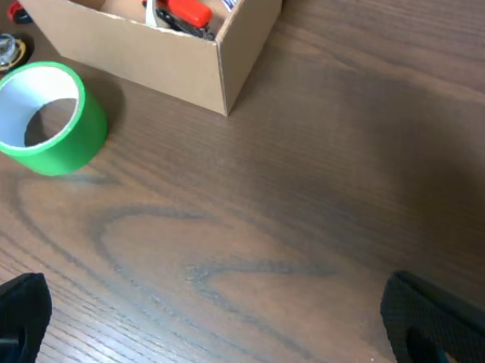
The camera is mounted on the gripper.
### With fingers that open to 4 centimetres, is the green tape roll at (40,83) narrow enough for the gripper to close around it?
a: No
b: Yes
a

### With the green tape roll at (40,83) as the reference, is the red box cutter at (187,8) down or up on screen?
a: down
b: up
b

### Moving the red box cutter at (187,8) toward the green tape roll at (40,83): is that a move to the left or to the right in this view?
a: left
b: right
a

